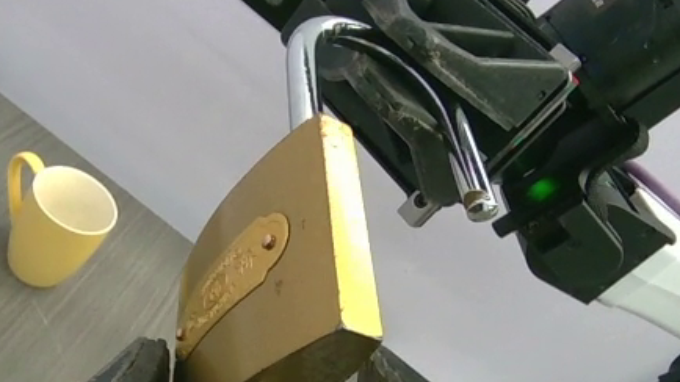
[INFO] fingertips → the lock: 0.03m
